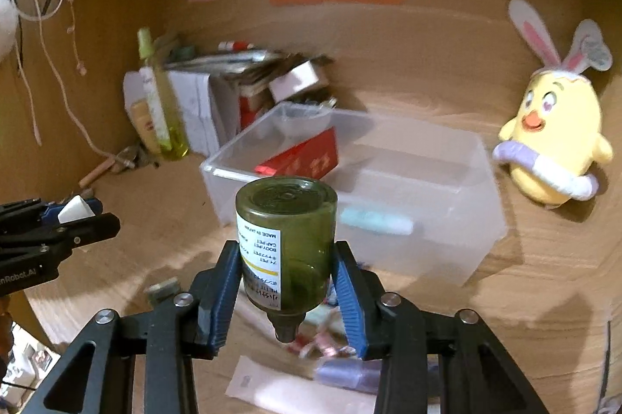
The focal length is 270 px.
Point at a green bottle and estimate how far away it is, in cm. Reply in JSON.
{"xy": [287, 242], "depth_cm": 9.3}
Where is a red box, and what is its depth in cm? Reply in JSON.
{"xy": [302, 158], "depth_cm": 28.3}
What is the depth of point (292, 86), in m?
0.369
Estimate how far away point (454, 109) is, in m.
0.346
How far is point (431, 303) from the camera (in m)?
0.179
